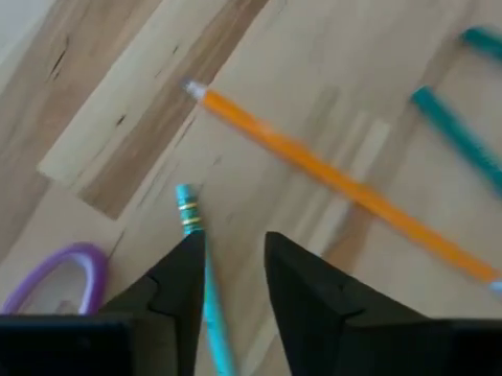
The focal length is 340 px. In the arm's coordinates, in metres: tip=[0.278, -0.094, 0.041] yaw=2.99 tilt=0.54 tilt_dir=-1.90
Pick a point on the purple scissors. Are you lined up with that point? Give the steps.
Purple scissors: pixel (80, 252)
Going straight down, the gripper lands at: (222, 251)
Offset right in the image ~ -0.063 m
Offset up in the image ~ 0.000 m
Image right, in the arm's axes = (cos(yaw), sin(yaw)) = (cos(2.99), sin(2.99)) = (-0.989, 0.151)
Image up, in the arm's axes = (-sin(yaw), cos(yaw)) = (-0.151, -0.989)
Move = offset right * image right + offset up * image up = -0.063 * (-0.989, 0.151) + 0.000 * (-0.151, -0.989) = (0.062, -0.010) m
New position = tip + move = (0.278, -0.094) + (0.062, -0.010) = (0.340, -0.104) m
Distance to move = sqrt(0.062**2 + (-0.010)**2) = 0.063 m
Lined up (within 0.02 m)? 0.063 >= 0.02, so no
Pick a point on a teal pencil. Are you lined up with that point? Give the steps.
Teal pencil: pixel (187, 200)
Going straight down, the gripper lands at: (222, 251)
Offset right in the image ~ -0.016 m
Offset up in the image ~ 0.023 m
Image right, in the arm's axes = (cos(yaw), sin(yaw)) = (cos(2.99), sin(2.99)) = (-0.989, 0.151)
Image up, in the arm's axes = (-sin(yaw), cos(yaw)) = (-0.151, -0.989)
Move = offset right * image right + offset up * image up = -0.016 * (-0.989, 0.151) + 0.023 * (-0.151, -0.989) = (0.012, -0.025) m
New position = tip + move = (0.278, -0.094) + (0.012, -0.025) = (0.290, -0.119) m
Distance to move = sqrt(0.012**2 + (-0.025)**2) = 0.028 m
Lined up (within 0.02 m)? 0.028 >= 0.02, so no
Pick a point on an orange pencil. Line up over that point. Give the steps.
Orange pencil: pixel (284, 146)
Going straight down, the gripper lands at: (222, 251)
Offset right in the image ~ 0.030 m
Offset up in the image ~ 0.049 m
Image right, in the arm's axes = (cos(yaw), sin(yaw)) = (cos(2.99), sin(2.99)) = (-0.989, 0.151)
Image up, in the arm's axes = (-sin(yaw), cos(yaw)) = (-0.151, -0.989)
Move = offset right * image right + offset up * image up = 0.030 * (-0.989, 0.151) + 0.049 * (-0.151, -0.989) = (-0.037, -0.044) m
New position = tip + move = (0.278, -0.094) + (-0.037, -0.044) = (0.241, -0.138) m
Distance to move = sqrt((-0.037)**2 + (-0.044)**2) = 0.057 m
Lined up before moving (within 0.02 m)? 0.057 >= 0.02, so no
